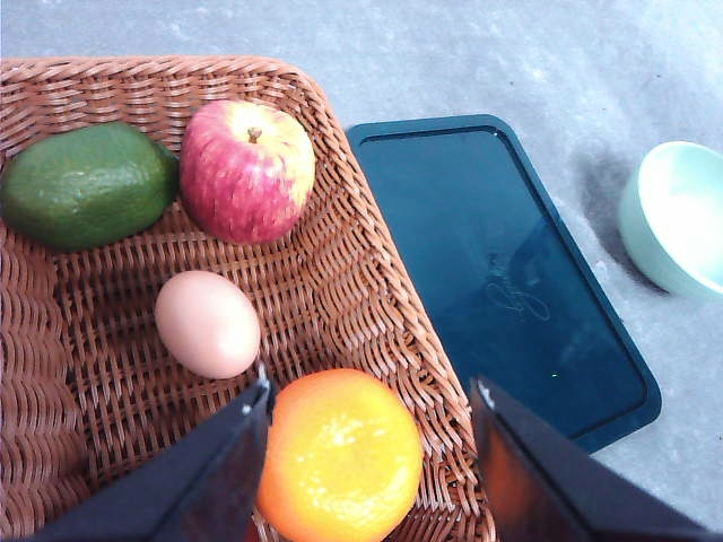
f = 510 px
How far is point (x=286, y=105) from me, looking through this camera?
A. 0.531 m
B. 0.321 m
B. 0.321 m
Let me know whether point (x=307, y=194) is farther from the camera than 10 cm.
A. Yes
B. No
A. Yes
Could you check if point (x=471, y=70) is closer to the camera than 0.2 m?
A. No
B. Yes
A. No
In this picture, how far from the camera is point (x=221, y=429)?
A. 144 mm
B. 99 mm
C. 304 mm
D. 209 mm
B. 99 mm
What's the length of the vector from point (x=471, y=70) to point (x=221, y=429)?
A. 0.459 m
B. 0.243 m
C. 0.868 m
A. 0.459 m
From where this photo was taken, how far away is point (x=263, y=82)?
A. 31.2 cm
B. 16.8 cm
A. 31.2 cm
